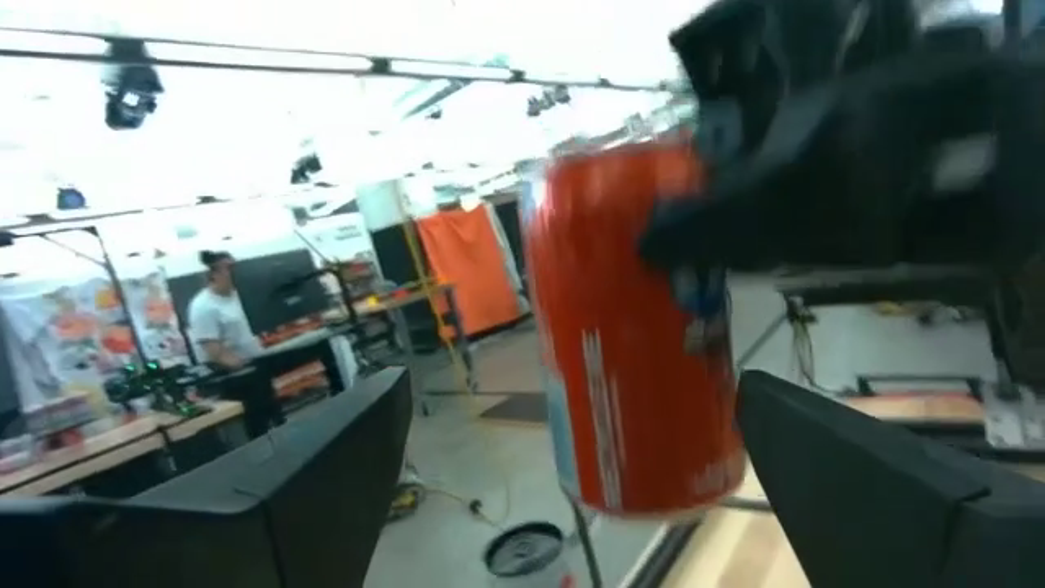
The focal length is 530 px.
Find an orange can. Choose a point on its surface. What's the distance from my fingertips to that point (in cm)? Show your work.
Where the fingertips would meet: pixel (576, 391), depth ≈ 11.0 cm
Orange can: pixel (650, 459), depth ≈ 16.3 cm
Forward = object depth − fingertip depth = 16.3 − 11.0 = 5.3 cm
Right of the fingertips ≈ 2.8 cm
Down from the fingertips ≈ 3.1 cm
Straight-line distance = √(forward² + right² + down²) = √(5.3² + 2.8² + 3.1²) = 6.7 cm
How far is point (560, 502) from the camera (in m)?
2.49
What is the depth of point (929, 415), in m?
0.72
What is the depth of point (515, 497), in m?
2.66
